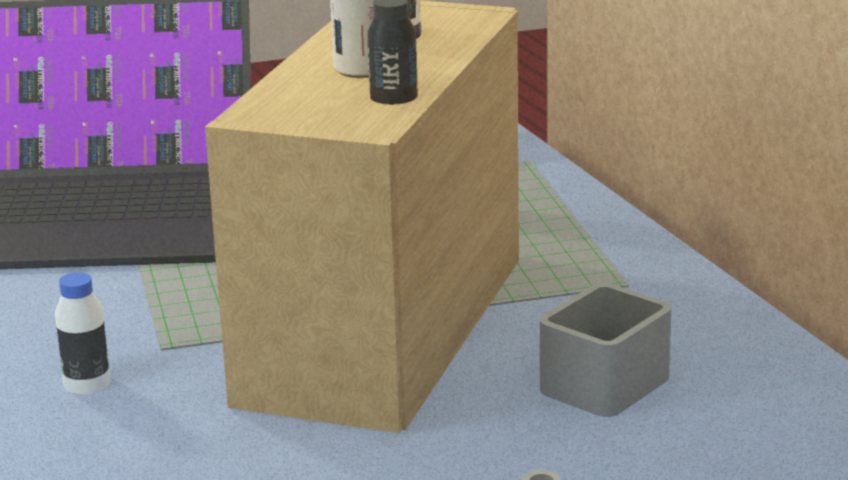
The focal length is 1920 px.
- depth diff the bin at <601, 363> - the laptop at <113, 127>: -1.8 feet
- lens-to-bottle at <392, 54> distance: 5.5 feet
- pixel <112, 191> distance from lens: 7.2 feet
